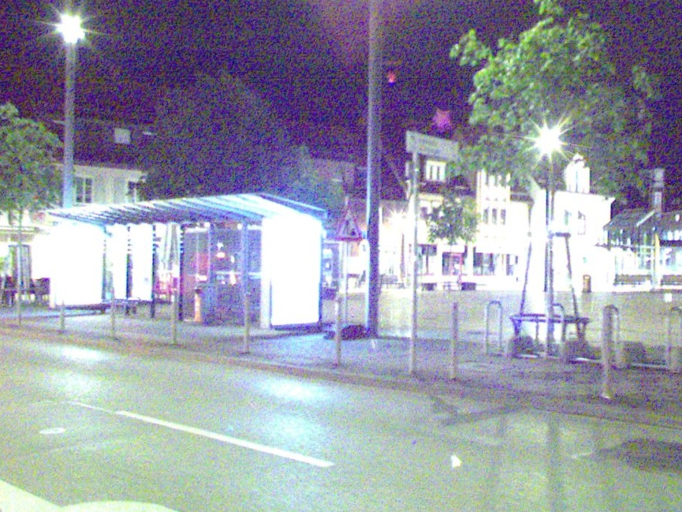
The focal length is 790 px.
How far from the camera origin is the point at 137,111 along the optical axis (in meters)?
45.4

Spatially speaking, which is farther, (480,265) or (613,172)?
(480,265)

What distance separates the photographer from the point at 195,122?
113 feet

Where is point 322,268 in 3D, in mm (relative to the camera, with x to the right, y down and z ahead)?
(-339, 243, 15556)

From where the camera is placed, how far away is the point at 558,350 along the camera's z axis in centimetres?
1141

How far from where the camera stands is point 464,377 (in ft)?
31.3

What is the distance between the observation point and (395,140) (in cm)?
5689

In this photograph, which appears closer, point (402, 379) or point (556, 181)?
point (402, 379)

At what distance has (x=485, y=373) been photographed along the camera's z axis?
982cm

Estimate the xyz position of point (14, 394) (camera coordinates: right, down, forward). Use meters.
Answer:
(-3.58, 1.49, 8.96)

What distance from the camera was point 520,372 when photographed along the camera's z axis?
9.86 metres

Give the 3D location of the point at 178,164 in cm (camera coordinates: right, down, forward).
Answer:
(-641, -354, 3184)

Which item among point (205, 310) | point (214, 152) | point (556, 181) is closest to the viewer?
point (556, 181)

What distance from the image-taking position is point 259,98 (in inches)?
1430

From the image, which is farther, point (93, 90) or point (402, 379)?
point (93, 90)

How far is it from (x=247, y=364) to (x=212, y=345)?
8.72ft

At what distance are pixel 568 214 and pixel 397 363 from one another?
176ft

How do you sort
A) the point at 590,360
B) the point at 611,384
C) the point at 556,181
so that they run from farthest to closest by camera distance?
the point at 556,181
the point at 590,360
the point at 611,384

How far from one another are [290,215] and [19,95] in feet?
104

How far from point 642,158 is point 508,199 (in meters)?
46.0

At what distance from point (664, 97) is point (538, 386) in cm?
530

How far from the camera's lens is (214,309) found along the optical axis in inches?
675

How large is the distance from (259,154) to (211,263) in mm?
14906
